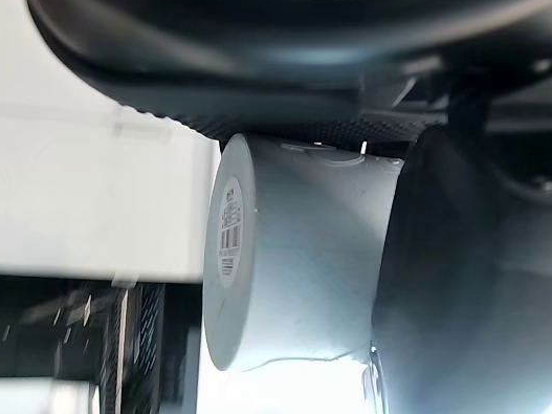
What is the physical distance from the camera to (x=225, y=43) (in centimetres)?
5.1

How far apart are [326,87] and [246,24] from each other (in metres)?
0.02

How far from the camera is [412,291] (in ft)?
0.19

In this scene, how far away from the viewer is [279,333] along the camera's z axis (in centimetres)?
7.3

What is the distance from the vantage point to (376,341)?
0.07m

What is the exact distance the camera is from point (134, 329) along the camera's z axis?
2.834 feet

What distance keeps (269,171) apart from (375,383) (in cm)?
5.7

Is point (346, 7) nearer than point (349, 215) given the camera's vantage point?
Yes

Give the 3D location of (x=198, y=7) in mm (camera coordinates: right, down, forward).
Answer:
(-11, -28, 47)

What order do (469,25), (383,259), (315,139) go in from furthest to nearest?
1. (315,139)
2. (383,259)
3. (469,25)

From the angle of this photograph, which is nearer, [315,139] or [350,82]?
[350,82]

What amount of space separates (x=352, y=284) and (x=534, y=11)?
0.191ft

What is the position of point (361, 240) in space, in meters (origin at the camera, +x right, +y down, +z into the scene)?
(0.022, 0.008, 0.076)

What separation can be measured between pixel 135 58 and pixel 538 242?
7.0 centimetres

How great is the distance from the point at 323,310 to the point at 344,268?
0.01m

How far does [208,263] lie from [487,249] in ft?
0.27

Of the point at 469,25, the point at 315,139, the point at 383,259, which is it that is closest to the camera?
the point at 469,25

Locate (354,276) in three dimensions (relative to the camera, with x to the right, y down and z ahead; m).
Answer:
(0.019, 0.017, 0.073)

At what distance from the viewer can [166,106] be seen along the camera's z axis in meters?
0.07

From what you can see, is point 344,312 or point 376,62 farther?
point 344,312

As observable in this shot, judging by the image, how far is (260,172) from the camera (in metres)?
0.08

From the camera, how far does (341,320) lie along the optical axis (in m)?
0.07

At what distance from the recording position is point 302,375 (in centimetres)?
7.1
